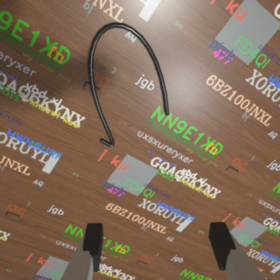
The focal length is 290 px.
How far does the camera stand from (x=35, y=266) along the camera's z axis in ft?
1.744

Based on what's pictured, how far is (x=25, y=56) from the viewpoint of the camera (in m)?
0.343

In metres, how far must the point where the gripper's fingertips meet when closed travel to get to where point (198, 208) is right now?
0.390

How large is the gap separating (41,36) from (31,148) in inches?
6.14

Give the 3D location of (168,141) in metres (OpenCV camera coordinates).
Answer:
(0.042, 0.003, 0.422)

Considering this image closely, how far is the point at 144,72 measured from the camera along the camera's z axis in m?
0.367

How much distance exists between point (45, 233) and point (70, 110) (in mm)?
238

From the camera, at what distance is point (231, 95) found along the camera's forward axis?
39.4 cm

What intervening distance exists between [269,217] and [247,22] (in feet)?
1.148

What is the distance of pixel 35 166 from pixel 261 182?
363mm

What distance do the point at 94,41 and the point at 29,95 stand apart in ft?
0.362

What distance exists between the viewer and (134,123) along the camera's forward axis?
0.402 metres

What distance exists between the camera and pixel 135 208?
1.580ft

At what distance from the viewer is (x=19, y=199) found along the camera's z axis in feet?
1.478

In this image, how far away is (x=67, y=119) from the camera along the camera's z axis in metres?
0.390

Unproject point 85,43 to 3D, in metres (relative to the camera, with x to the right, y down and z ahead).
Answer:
(-0.065, -0.116, 0.342)

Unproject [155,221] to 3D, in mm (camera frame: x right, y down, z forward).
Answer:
(28, 142, 501)

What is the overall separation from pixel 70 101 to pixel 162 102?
0.400ft

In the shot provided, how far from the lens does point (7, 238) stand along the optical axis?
48.9cm
